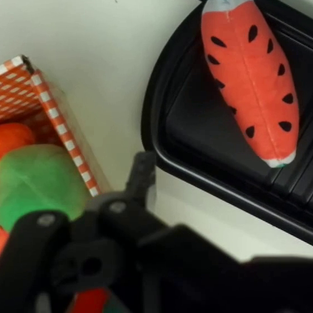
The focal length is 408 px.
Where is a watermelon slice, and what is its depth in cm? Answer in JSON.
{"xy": [252, 79], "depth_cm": 27.9}
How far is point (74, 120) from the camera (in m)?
0.307
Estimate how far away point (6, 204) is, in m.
0.257
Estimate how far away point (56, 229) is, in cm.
10.4
